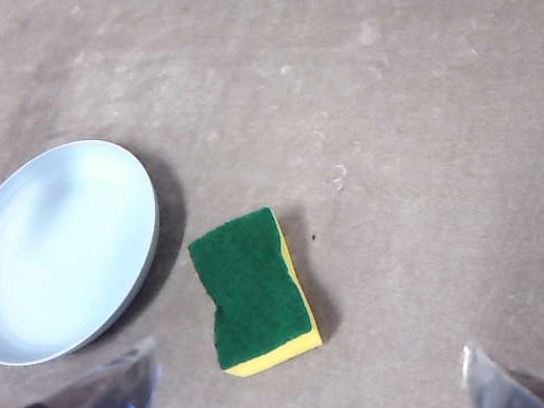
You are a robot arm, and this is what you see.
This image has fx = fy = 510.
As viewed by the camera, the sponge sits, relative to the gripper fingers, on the left.
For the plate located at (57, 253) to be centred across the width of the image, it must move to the right.
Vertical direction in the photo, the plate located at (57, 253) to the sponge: down.
